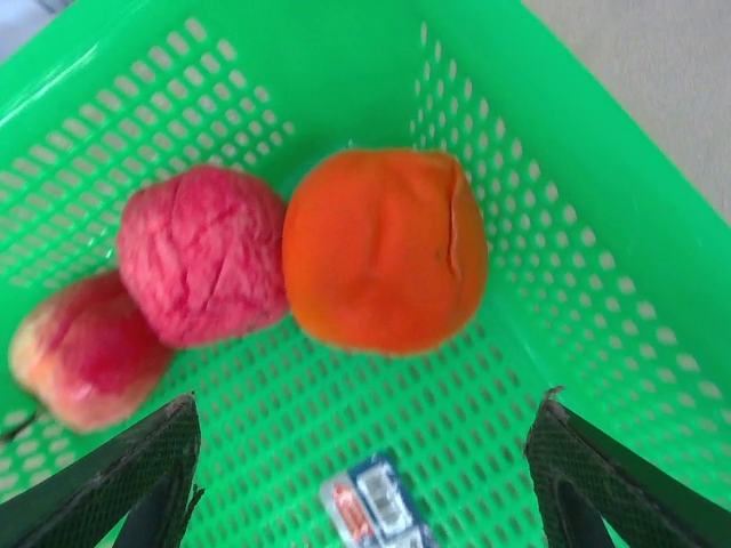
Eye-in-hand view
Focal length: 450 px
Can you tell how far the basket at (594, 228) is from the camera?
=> Around 11.4 centimetres.
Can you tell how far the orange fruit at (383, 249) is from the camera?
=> Around 13.3 centimetres.
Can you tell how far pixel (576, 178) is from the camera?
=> Around 10.8 centimetres.
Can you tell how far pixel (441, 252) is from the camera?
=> Around 13.4 centimetres.
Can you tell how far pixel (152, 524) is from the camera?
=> Around 7.9 centimetres.
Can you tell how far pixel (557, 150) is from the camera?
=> Around 10.7 centimetres.
